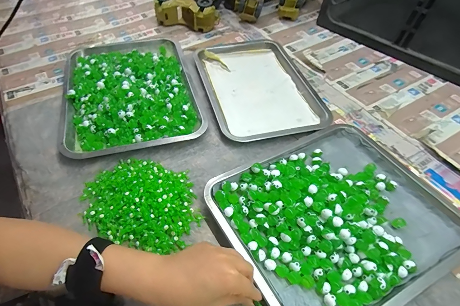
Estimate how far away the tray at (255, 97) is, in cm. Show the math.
Edges: (217, 123), (325, 104)
Real span ≈ 23.2 cm
Span in the image = √((325 − 217)² + (123 − 104)²) = 110 px
Focal length ≈ 260 px
Depth = focal length × real span / span in the image = 260 × 23.2 / 110 = 54.8 cm
